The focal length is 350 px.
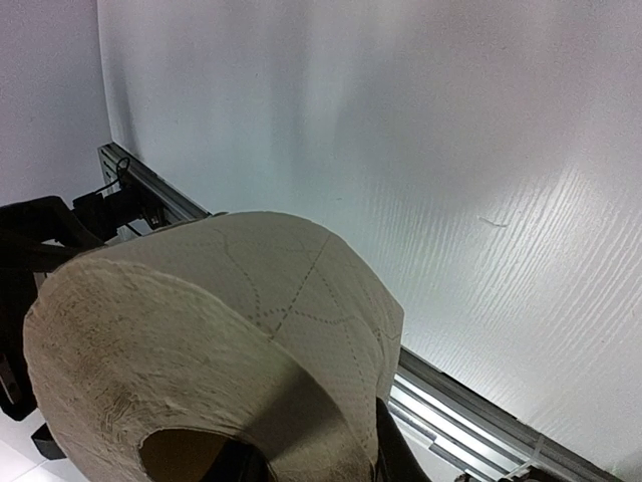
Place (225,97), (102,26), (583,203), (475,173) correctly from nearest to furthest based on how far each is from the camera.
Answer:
1. (583,203)
2. (475,173)
3. (225,97)
4. (102,26)

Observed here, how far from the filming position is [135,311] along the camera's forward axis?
60mm

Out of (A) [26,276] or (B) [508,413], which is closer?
(A) [26,276]

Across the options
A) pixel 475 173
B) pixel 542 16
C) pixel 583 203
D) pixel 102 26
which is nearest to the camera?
pixel 542 16

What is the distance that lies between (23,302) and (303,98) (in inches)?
9.40

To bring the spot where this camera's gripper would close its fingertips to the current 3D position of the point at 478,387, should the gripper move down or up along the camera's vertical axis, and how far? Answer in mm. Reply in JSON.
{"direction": "down", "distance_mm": 70}

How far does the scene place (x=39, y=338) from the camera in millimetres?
68

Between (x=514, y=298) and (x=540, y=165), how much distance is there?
0.091 meters

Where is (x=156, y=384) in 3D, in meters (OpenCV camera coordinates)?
(-0.034, 0.031, 0.065)

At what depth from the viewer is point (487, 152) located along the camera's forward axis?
0.176m

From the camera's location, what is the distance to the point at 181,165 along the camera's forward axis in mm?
444

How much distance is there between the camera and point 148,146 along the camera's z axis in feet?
1.652

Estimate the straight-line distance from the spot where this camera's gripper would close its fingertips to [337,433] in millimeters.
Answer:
38

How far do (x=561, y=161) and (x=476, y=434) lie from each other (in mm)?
248

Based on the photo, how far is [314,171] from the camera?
278 mm

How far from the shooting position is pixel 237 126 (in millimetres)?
323

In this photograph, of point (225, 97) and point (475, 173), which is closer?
point (475, 173)

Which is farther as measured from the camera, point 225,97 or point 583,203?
point 225,97

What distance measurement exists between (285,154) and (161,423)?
0.831ft

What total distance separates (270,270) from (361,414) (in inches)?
1.44

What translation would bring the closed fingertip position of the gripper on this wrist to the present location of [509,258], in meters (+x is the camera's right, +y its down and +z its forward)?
(0.123, -0.042, 0.099)

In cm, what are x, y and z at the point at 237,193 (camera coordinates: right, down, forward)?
(-8.5, -5.4, 37.4)

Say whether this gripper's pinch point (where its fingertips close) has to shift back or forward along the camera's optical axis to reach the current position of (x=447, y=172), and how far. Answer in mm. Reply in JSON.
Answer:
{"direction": "forward", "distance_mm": 106}

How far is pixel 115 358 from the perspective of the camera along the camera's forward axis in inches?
2.55

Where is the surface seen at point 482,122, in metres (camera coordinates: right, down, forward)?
(0.094, -0.067, 0.170)

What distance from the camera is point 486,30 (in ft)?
0.471

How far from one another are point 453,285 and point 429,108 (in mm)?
123
